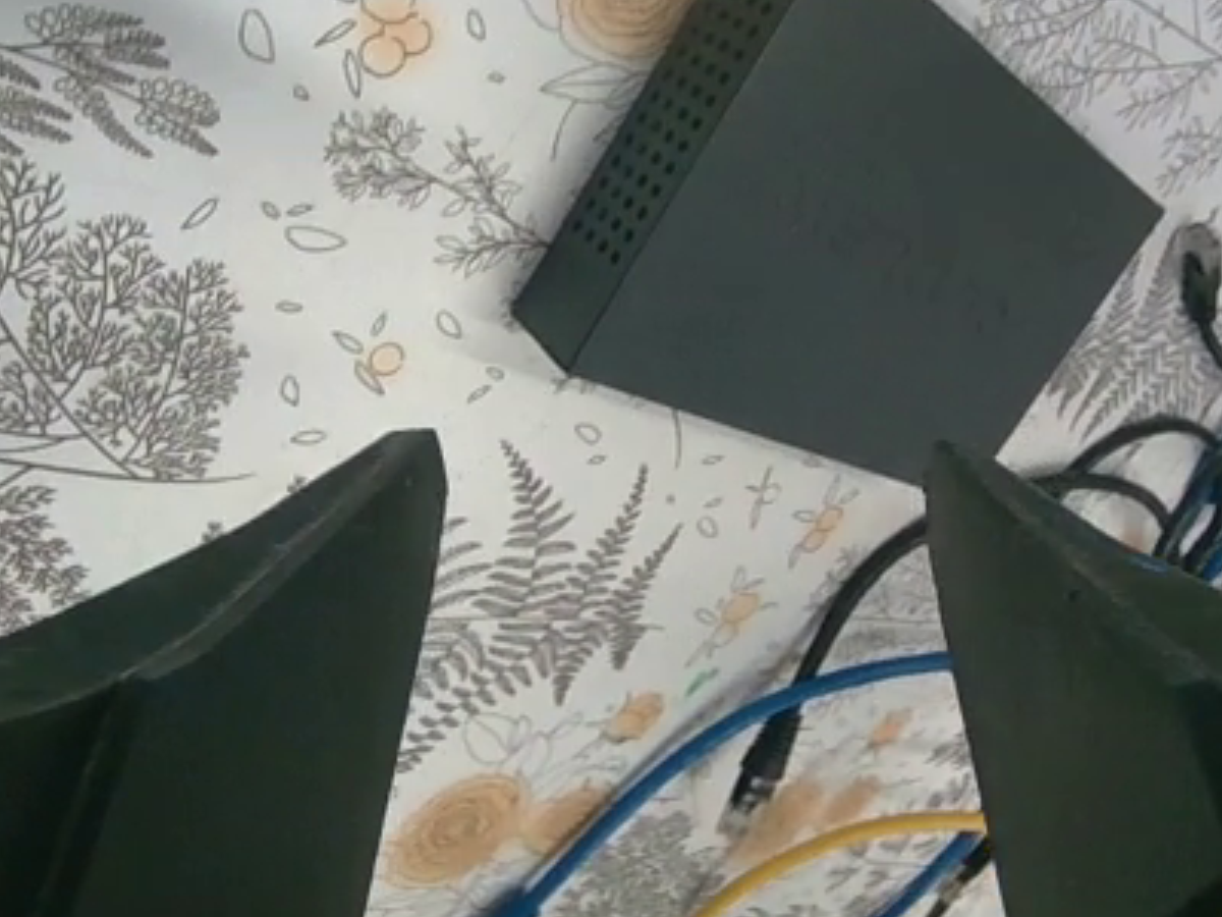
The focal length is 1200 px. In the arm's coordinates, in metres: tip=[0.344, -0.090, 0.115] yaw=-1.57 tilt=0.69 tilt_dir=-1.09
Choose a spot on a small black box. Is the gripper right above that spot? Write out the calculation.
Small black box: at (841, 246)
Where the gripper would land: (366, 182)
Error right in the image ≈ 0.091 m
Error up in the image ≈ -0.030 m
Image right, in the arm's axes = (cos(yaw), sin(yaw)) = (cos(-1.57), sin(-1.57)) = (0.001, -1.000)
Image up, in the arm's axes = (-sin(yaw), cos(yaw)) = (1.000, 0.001)
Move = error right × image right + error up × image up = 0.091 × (0.001, -1.000) + (-0.030) × (1.000, 0.001) = (-0.030, -0.091) m
Goal = tip + move = (0.344, -0.090) + (-0.030, -0.091) = (0.314, -0.181) m
Distance to move = √((-0.030)² + (-0.091)²) = 0.096 m
Lined up (within 0.02 m)? 0.096 ≥ 0.02, so no
